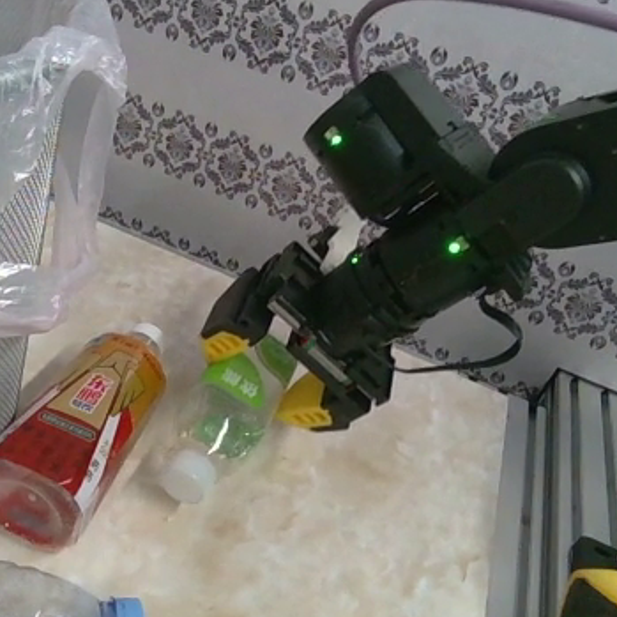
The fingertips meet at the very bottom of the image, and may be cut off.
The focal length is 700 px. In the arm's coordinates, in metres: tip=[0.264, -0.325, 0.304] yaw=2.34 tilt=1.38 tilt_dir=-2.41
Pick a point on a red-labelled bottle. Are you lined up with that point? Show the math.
Red-labelled bottle: pixel (45, 479)
Where the gripper would land if lowered vertically: below the image
Offset right in the image: about -0.046 m
Offset up in the image: about 0.198 m
Image right, in the arm's axes = (cos(yaw), sin(yaw)) = (cos(2.34), sin(2.34)) = (-0.696, 0.718)
Image up, in the arm's axes = (-sin(yaw), cos(yaw)) = (-0.718, -0.696)
Move = offset right * image right + offset up * image up = -0.046 * (-0.696, 0.718) + 0.198 * (-0.718, -0.696) = (-0.110, -0.171) m
Goal = tip + move = (0.264, -0.325) + (-0.110, -0.171) = (0.154, -0.496) m
Distance to move = sqrt((-0.110)^2 + (-0.171)^2) = 0.203 m
Lined up (within 0.02 m)? 0.203 >= 0.02, so no
